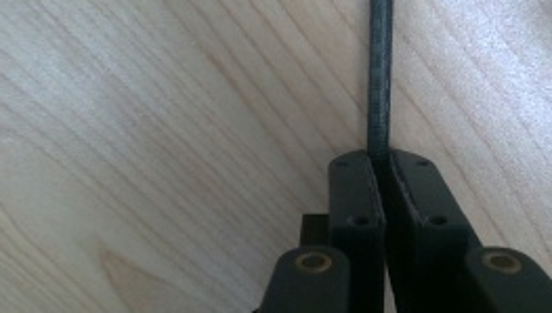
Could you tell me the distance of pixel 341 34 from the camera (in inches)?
3.99

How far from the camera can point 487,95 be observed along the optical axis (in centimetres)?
9.9

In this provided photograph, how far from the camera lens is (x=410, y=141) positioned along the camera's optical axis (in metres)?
0.10

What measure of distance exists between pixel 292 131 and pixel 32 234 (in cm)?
7.3

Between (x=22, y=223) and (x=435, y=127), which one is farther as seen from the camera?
(x=22, y=223)

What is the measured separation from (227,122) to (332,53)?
29 millimetres

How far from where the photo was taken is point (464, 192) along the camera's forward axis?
4.13 inches

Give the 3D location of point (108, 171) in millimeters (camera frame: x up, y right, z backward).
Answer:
(-4, -41, -118)

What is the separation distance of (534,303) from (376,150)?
2.00 inches

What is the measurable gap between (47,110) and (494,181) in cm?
10.8

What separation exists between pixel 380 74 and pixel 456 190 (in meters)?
0.03

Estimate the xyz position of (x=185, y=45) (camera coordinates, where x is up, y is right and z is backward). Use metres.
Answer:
(0.025, -0.020, -0.108)

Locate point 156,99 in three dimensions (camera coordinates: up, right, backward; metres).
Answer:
(0.013, -0.028, -0.112)

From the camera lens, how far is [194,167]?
0.375ft

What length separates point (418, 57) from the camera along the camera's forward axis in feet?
0.33

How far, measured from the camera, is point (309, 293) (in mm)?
63

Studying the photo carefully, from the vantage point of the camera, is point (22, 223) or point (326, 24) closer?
point (326, 24)

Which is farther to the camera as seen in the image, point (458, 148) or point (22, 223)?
point (22, 223)

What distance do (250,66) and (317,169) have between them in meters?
0.03

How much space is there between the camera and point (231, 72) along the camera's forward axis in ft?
0.35

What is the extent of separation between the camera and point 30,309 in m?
0.13
